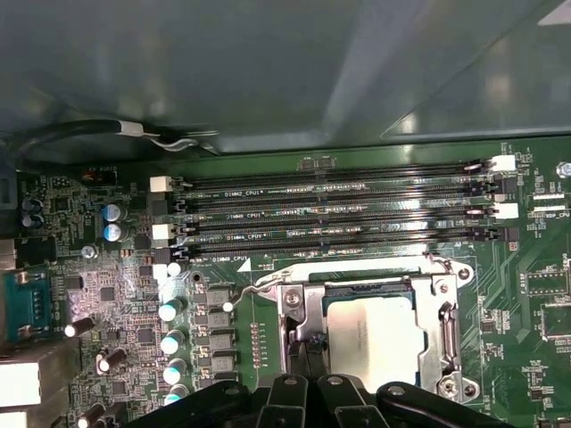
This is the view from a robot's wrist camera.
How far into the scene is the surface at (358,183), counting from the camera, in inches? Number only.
6.6
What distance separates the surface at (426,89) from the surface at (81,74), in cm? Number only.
9.1
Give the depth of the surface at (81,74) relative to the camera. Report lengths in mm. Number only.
83
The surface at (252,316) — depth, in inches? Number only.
6.6
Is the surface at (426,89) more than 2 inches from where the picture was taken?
Yes.
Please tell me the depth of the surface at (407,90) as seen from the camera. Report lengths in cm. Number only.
10.1
